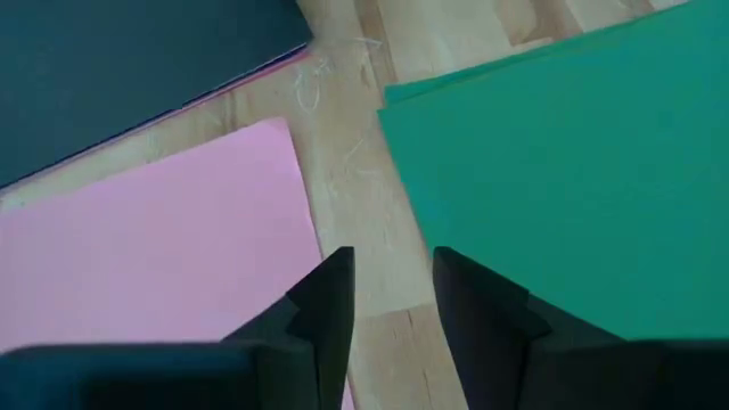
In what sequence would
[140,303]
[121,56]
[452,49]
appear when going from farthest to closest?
1. [121,56]
2. [452,49]
3. [140,303]

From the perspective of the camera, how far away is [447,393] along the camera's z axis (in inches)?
6.61

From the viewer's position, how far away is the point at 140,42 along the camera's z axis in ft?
0.921

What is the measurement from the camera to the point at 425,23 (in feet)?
0.808

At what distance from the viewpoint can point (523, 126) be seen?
0.208m

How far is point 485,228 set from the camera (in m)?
0.191

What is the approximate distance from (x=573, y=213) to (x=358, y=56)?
0.161 m

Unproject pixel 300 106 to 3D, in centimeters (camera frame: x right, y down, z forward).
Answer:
(-3.9, -6.4, 23.8)

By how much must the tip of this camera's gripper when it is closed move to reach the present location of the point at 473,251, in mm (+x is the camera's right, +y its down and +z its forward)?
(46, 4, 79)

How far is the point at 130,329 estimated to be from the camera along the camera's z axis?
202 millimetres

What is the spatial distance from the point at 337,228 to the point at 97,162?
6.95 inches

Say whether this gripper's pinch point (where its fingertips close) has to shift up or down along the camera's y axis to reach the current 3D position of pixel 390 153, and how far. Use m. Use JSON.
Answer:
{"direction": "up", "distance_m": 0.049}

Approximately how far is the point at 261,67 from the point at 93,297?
0.580 feet

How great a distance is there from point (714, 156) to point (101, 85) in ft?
1.263

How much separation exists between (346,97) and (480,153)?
90 mm

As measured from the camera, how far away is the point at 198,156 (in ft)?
0.776

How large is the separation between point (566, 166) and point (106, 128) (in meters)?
0.294

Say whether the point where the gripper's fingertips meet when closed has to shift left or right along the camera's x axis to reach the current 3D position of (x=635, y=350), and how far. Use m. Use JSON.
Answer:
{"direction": "right", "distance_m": 0.018}

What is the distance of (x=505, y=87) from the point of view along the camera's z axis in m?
0.219

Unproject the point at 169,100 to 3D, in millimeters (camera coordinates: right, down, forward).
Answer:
(-133, -73, 254)

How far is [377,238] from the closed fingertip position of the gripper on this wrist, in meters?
0.090

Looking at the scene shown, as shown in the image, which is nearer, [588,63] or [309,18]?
[588,63]

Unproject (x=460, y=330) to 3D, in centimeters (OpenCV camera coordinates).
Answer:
(2.3, 2.9, 8.6)

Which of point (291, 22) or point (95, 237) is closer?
point (95, 237)

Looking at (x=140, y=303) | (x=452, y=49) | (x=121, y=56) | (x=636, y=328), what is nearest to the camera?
(x=636, y=328)

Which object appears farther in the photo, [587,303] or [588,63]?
[588,63]

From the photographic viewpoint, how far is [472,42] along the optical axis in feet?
0.770
